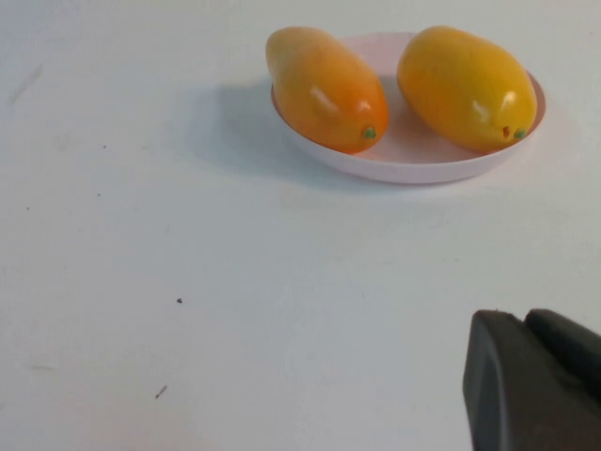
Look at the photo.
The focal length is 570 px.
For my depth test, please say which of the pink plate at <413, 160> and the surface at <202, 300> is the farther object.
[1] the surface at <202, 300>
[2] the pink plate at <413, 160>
2
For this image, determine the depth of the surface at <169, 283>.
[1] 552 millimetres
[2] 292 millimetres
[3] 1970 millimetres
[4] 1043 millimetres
2
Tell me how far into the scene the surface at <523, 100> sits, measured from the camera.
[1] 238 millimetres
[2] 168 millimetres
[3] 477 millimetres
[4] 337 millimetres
4
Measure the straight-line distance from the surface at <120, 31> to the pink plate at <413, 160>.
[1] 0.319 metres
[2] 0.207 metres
1
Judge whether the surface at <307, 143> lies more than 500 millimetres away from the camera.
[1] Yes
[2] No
2
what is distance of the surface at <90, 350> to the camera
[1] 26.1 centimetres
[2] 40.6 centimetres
1
